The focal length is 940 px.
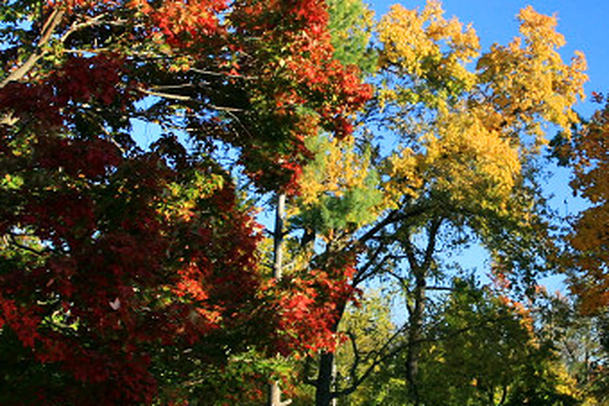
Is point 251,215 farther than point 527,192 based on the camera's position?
No

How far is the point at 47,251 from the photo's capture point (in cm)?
974

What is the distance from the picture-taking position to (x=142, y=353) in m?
9.11

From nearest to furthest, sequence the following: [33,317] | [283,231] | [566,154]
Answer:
[33,317] → [566,154] → [283,231]

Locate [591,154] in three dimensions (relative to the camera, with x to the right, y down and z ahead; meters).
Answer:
(4.03, -0.68, 12.77)

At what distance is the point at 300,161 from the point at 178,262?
7.19ft

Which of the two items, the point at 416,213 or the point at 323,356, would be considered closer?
the point at 416,213

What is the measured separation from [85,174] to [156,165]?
2.63 ft

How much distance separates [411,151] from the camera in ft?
83.7

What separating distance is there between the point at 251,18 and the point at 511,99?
19.3m

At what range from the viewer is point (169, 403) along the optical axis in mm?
9981

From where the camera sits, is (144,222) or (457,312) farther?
(457,312)

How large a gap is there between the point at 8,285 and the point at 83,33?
413 centimetres

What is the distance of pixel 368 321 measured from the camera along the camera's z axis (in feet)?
139

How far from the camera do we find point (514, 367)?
32346mm

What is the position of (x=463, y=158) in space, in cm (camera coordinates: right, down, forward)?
(428, -121, 2503)

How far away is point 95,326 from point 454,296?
66.2ft

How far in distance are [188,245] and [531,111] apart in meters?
20.9

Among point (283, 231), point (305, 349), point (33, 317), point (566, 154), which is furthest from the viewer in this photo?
point (283, 231)

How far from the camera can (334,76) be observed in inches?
406

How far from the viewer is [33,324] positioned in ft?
25.2

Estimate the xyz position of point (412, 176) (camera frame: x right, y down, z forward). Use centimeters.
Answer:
(289, -72, 2490)

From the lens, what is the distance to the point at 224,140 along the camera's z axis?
11.1 metres
